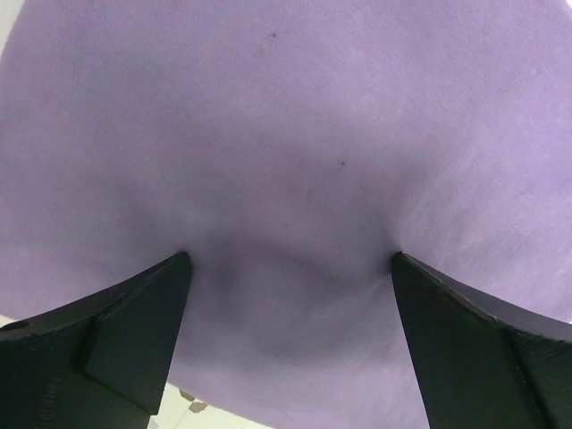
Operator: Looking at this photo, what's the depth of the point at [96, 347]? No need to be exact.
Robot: around 0.08 m
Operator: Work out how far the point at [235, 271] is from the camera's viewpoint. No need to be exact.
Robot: around 0.15 m
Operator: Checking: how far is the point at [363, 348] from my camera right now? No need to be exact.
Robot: around 0.17 m
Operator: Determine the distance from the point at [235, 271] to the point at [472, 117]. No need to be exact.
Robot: around 0.11 m
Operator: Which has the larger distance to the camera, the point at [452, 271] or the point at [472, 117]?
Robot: the point at [452, 271]
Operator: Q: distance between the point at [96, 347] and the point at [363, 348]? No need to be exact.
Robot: around 0.13 m
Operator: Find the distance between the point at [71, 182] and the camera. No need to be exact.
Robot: around 0.13 m
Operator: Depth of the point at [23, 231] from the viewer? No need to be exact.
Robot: around 0.14 m
